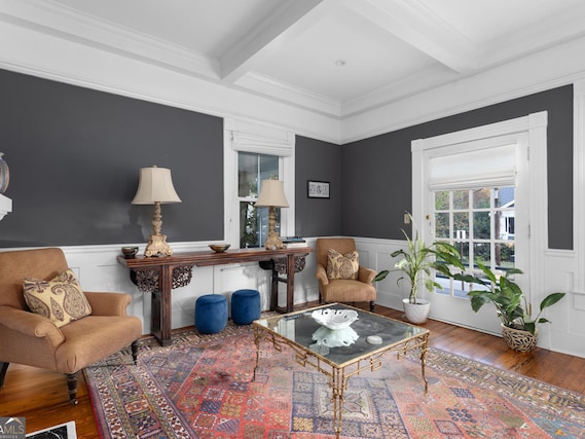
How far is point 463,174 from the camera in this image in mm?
3608

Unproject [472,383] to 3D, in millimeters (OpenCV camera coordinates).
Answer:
(1270, 1163, 2318)

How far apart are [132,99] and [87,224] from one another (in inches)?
50.5

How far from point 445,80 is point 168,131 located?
3041 millimetres

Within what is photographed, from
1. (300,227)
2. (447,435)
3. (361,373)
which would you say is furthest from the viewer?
(300,227)

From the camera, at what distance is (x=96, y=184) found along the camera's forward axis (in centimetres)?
298

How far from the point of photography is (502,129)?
3.26m

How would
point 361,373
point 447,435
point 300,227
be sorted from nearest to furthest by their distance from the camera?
point 447,435
point 361,373
point 300,227

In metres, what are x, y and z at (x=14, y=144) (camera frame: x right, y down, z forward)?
(-2.26, -0.61, 2.62)

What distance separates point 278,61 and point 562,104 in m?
2.70

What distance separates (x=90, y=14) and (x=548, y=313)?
15.6 ft

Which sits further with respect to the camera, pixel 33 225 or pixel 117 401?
pixel 33 225

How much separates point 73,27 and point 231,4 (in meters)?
1.36

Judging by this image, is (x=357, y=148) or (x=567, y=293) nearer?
(x=567, y=293)

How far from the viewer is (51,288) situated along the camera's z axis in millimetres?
2256

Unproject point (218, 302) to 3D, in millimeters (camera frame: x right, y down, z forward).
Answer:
(-735, 825, 3218)

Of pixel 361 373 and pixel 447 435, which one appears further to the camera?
pixel 361 373

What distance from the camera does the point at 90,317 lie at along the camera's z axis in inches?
95.4

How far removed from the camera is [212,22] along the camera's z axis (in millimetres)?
2818

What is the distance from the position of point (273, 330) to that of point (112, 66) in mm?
2811

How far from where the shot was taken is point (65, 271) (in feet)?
8.21

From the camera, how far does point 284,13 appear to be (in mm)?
2644

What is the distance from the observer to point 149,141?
3.28 meters
